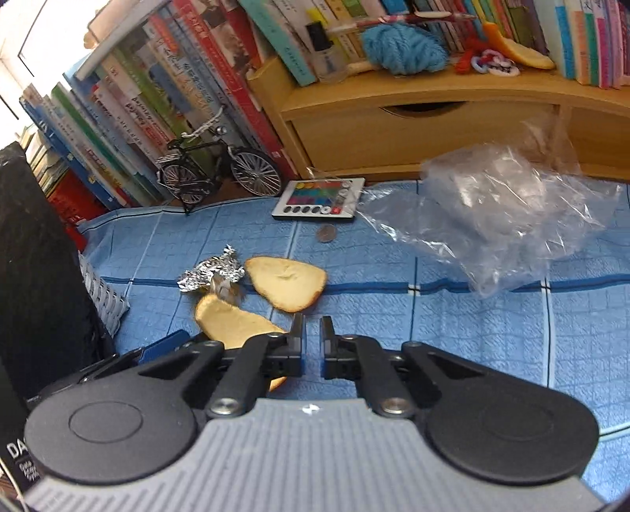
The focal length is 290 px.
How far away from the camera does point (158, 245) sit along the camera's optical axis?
34.6 cm

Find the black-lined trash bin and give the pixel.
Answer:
(31,275)

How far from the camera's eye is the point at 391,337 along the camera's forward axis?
0.185 meters

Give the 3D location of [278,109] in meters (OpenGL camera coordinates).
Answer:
(-0.029, 0.126, -0.237)

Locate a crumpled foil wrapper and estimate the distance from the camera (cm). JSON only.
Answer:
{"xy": [210, 271], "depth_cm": 26.8}

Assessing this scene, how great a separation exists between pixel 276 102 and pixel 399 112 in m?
0.107

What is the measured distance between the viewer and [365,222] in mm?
242

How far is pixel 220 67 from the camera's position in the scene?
0.205 m

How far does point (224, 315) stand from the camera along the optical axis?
0.198m

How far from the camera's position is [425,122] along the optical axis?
8.30 inches

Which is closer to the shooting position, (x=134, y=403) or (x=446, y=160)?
(x=134, y=403)

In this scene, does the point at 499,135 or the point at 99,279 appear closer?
the point at 499,135

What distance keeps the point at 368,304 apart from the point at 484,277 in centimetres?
8.3

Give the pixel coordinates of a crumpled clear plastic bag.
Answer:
[503, 220]

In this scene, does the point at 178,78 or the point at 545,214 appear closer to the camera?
the point at 545,214

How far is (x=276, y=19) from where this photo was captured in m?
0.197

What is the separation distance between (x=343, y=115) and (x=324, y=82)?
0.044 metres

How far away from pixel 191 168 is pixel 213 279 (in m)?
0.146

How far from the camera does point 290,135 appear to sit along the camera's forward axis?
0.839 ft

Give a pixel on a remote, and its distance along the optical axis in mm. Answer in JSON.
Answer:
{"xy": [319, 199], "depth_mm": 274}

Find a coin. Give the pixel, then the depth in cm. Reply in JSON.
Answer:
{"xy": [326, 234], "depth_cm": 25.4}

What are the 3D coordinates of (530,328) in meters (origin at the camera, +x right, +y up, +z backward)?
(0.144, -0.050, -0.147)
